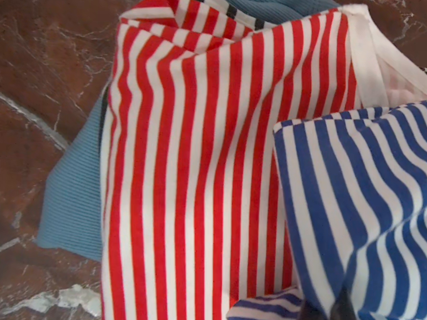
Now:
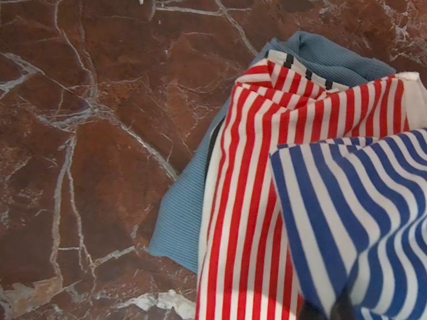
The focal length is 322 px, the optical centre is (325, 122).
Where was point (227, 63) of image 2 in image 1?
[128, 1]
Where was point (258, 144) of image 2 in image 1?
[158, 100]
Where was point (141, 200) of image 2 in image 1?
[23, 180]
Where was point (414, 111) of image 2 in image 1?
[361, 54]
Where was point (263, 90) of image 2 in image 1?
[158, 29]
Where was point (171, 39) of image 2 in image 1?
out of view
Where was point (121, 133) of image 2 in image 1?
out of view
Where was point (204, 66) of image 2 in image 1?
[96, 4]
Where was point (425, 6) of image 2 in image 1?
out of view
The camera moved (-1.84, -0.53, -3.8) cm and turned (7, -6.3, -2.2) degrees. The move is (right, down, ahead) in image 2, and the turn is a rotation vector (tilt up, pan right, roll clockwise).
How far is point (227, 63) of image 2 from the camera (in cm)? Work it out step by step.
Same point in image 1: (128, 1)
Lens distortion: small, but non-square pixels can throw off triangulation
Depth by eye ≈ 25.6 cm
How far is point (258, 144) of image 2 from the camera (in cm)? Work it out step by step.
Same point in image 1: (158, 100)
Lens distortion: small
Without the rotation = (158, 100) rotated by (-7, 6.3, 2.2) degrees = (201, 134)
Disparity in x = 201 − 258 = -57 px
Pixels from centre = 201 − 325 = -124 px
Depth = (focal length × move right − pixels from centre × move ahead) / disparity = (322 × (-1.84) − (-124) × (-3.8)) / (-57) = (-592.48 − 471.2) / (-57) = -1063.68 / (-57) = 18.7 cm
